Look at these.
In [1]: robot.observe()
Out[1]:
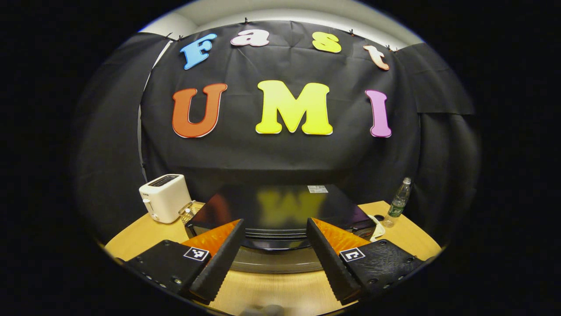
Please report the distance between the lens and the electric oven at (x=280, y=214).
~21.3 cm
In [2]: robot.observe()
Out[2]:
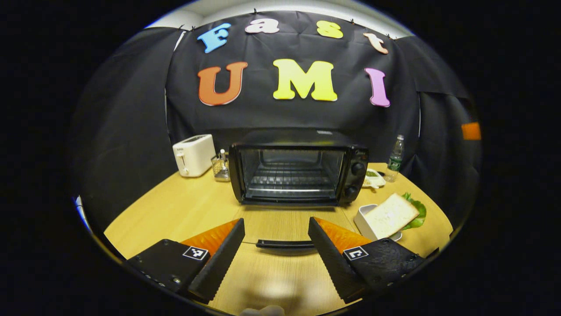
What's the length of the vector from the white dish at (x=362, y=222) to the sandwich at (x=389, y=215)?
~6.9 cm
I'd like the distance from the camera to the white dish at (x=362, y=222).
~23.5 cm
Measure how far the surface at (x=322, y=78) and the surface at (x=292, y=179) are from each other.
~57.1 cm
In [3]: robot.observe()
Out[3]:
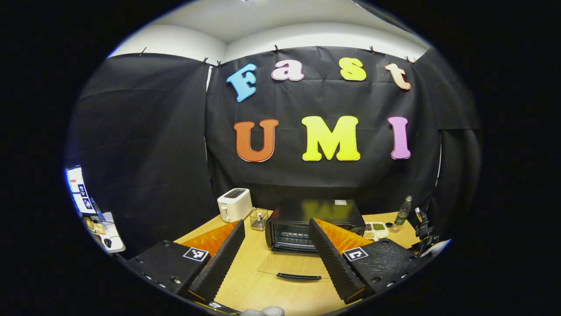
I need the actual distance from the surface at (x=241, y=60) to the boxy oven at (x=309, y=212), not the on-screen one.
~120.0 cm
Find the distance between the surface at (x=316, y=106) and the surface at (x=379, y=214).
~77.3 cm
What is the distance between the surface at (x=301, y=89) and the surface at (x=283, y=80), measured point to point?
~13.2 cm
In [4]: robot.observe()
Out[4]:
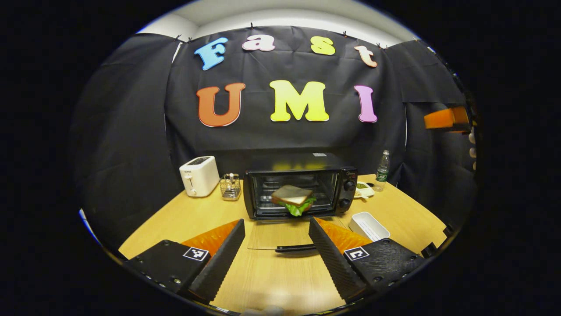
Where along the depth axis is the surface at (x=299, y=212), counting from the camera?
~35.3 cm
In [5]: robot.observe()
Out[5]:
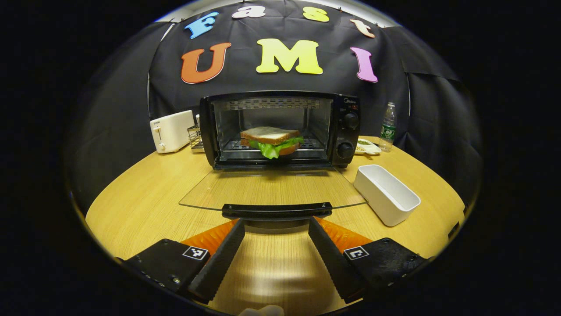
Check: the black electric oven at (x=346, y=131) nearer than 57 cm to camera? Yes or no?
Yes
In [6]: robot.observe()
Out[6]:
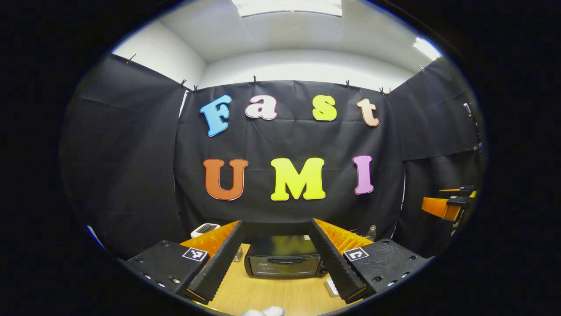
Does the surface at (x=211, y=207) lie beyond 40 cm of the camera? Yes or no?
Yes
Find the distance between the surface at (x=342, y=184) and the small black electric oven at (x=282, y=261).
~59.4 cm
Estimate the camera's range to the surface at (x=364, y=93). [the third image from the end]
~64.1 cm
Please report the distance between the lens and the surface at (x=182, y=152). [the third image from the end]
~72.2 cm
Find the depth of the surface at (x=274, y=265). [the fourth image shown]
~23.2 cm
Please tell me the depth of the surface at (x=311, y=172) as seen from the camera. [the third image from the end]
~34.5 cm
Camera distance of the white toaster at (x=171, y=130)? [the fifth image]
~36.6 cm
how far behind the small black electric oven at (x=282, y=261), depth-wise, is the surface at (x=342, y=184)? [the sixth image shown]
~41.6 cm
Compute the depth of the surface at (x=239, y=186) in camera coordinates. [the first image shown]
~33.2 cm
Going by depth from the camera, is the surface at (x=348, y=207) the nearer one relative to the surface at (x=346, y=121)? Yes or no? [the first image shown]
Yes
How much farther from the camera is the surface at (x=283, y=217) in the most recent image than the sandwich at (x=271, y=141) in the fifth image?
48.8 cm
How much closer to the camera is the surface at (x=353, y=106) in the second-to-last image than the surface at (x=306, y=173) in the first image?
31.9 cm
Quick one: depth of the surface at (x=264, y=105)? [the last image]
~86.0 cm
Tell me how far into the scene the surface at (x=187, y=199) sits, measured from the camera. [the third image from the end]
~48.5 cm
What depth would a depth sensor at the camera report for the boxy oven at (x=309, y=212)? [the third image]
~43.9 cm
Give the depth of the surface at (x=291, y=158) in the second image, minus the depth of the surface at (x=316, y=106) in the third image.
-20.8 cm
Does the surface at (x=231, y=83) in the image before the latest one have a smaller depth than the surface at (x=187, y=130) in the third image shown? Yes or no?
Yes
